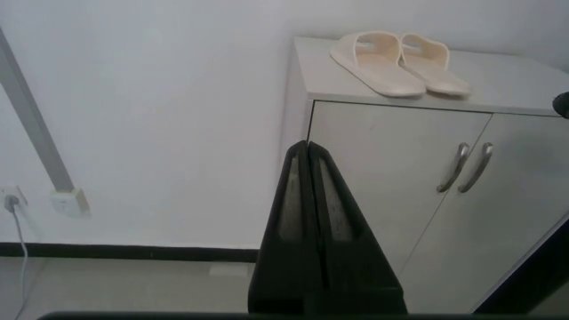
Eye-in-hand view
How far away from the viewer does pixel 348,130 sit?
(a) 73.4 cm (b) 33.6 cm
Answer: b
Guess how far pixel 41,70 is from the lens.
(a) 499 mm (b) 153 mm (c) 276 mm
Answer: a
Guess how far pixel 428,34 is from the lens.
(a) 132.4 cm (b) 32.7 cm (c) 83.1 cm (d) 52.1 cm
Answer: d
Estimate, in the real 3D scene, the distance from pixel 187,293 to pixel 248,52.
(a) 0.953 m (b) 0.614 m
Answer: b
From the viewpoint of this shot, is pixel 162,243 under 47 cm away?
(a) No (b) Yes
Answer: a
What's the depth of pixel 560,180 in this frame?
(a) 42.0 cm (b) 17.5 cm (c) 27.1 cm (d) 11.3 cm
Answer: a
